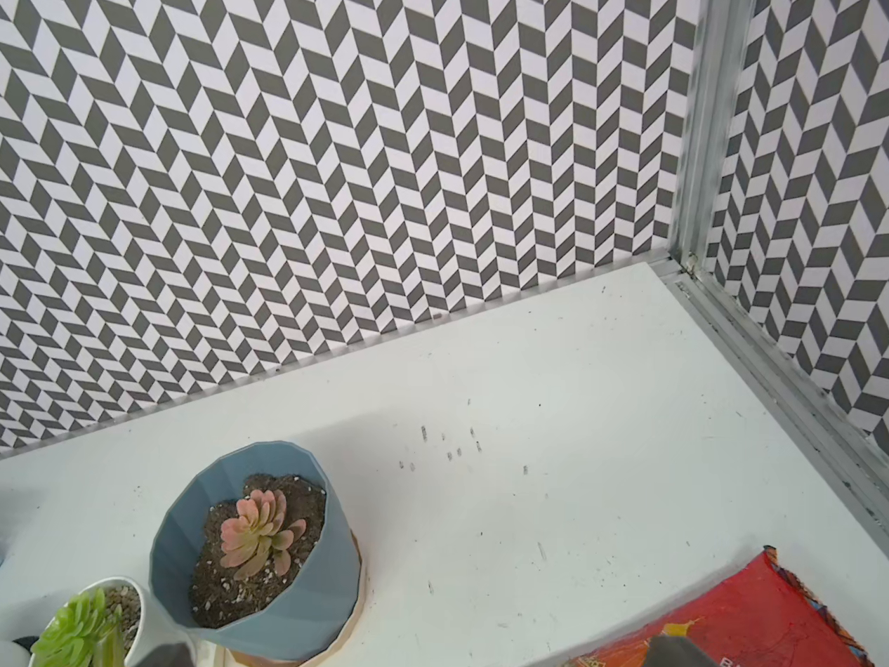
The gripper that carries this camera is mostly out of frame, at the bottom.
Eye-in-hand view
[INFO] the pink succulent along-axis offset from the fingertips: 184 mm
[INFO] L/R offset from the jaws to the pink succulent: Left by 92 mm
